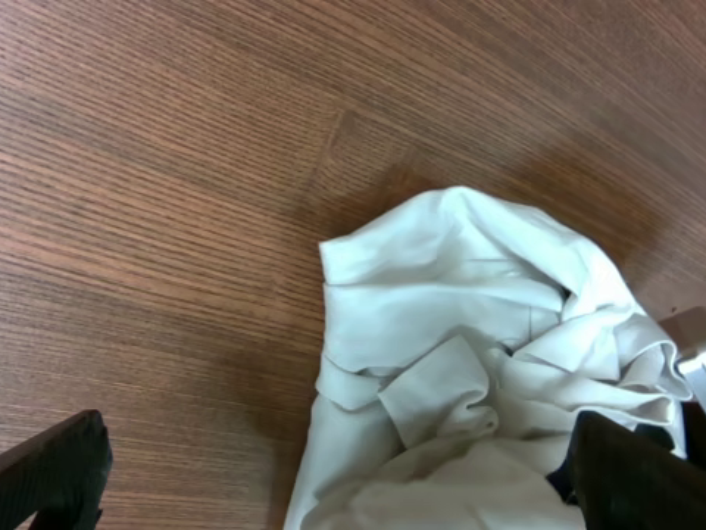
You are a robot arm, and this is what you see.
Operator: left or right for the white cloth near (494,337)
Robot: Relative to the end effector, the white cloth near (494,337) falls on the right.
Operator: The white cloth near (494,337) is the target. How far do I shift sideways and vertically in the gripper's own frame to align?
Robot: The in-plane displacement from the gripper axis to the white cloth near (494,337) amounts to 70 millimeters right and 53 millimeters down.
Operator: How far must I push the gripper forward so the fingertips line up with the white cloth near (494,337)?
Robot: The approach depth from the fingertips to the white cloth near (494,337) is about 111 millimeters.
